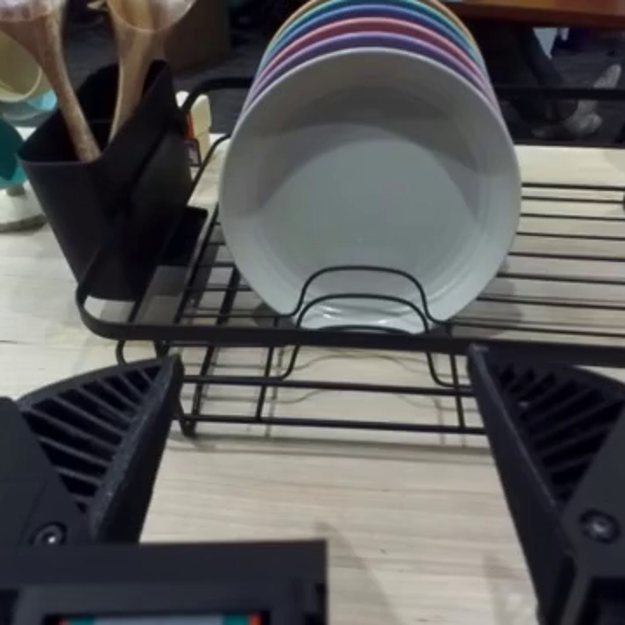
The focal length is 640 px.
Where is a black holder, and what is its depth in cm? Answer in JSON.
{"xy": [113, 198], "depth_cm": 35.6}
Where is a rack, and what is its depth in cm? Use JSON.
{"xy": [618, 297], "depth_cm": 45.1}
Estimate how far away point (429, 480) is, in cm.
33.7
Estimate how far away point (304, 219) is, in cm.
39.3
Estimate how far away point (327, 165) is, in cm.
38.0
